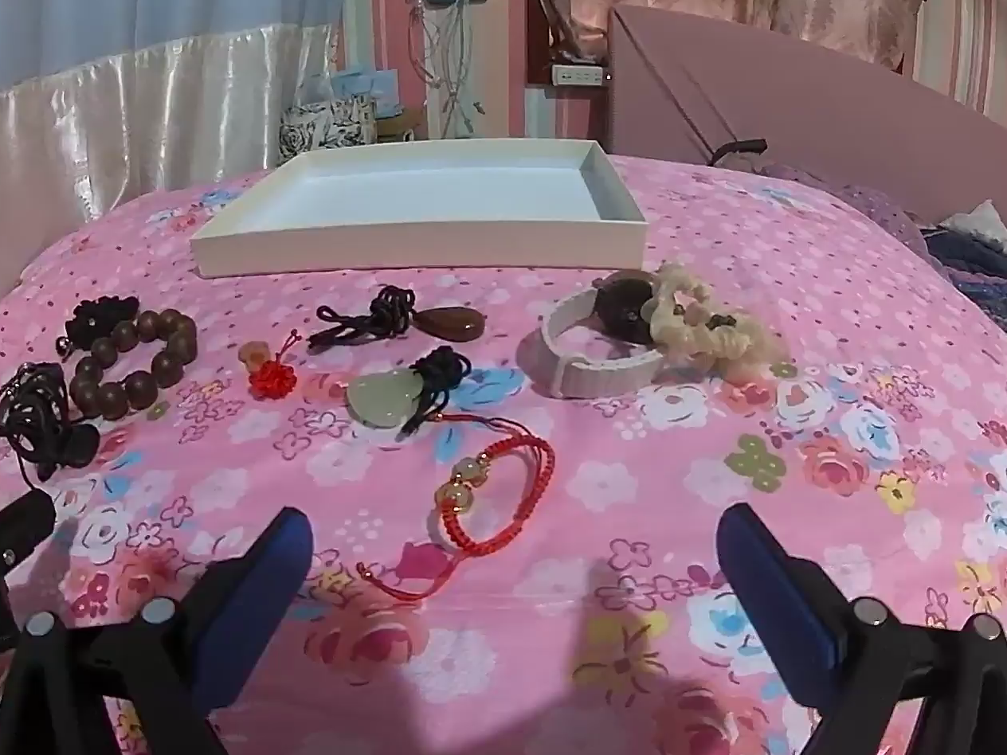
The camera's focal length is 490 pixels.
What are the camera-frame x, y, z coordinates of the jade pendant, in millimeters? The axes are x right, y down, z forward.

[-59, 16, 213]

